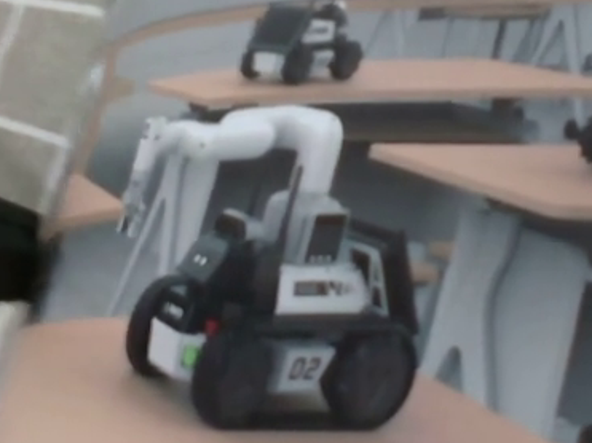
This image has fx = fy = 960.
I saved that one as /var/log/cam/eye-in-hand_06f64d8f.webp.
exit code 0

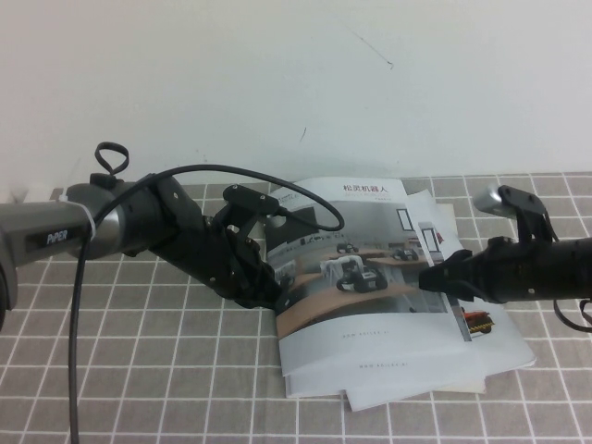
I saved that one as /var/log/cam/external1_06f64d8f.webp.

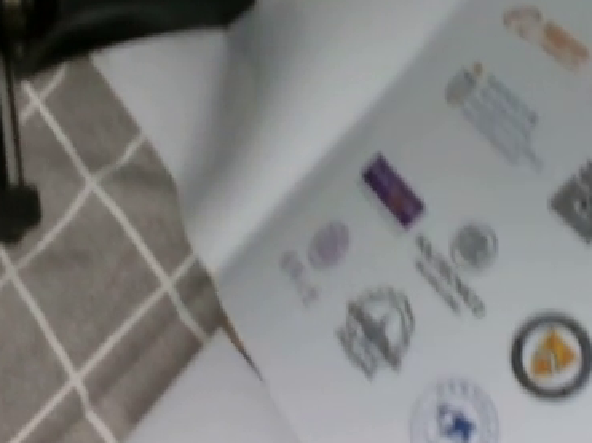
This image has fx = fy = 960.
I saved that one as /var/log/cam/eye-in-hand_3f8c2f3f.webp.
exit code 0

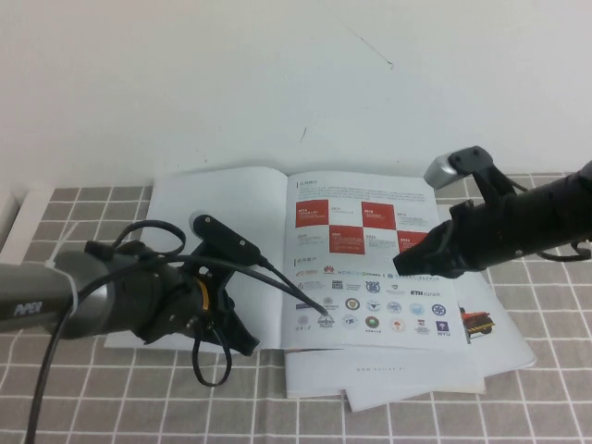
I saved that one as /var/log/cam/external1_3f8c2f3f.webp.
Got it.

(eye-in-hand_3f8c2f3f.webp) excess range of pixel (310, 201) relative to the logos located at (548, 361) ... 46 mm.
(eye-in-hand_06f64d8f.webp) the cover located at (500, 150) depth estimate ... 146 mm.
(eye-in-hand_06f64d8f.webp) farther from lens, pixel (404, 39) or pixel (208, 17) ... Pixel (208, 17).
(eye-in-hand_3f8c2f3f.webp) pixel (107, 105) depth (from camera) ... 322 mm.
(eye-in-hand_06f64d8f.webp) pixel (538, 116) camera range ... 143 mm.
